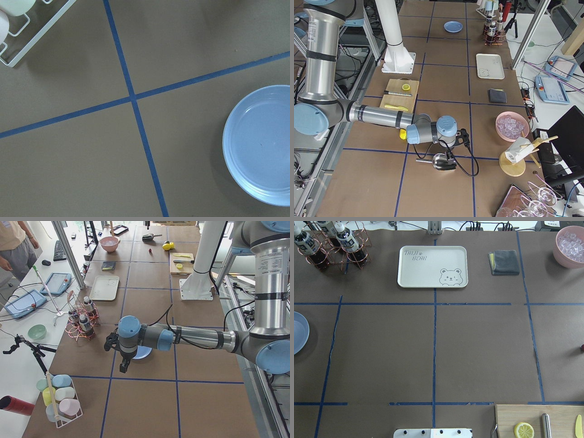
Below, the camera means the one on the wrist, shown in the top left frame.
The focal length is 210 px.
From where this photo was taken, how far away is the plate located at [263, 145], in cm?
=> 37 centimetres
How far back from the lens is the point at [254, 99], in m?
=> 0.36 metres
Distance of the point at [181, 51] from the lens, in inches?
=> 15 inches
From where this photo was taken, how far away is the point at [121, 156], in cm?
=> 37 centimetres
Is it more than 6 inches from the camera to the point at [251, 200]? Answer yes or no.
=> yes
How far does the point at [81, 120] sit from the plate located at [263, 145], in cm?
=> 32 centimetres
